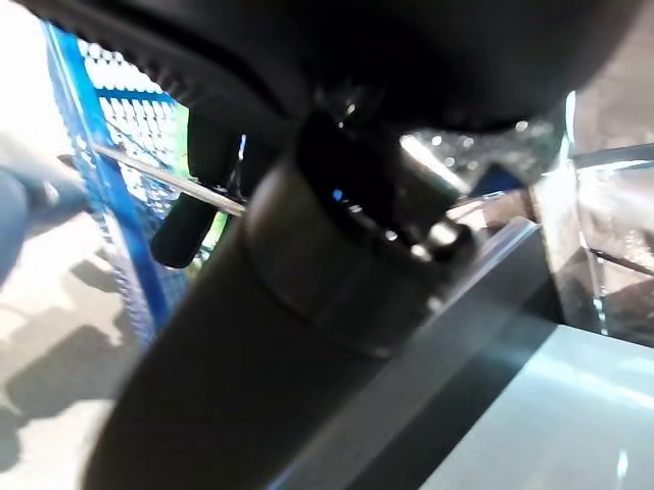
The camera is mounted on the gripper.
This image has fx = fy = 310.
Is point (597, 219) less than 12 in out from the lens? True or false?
False
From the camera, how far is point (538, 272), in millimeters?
699
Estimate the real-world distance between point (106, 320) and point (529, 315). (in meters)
0.813
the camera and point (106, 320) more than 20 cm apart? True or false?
True
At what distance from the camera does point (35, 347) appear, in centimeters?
40.5
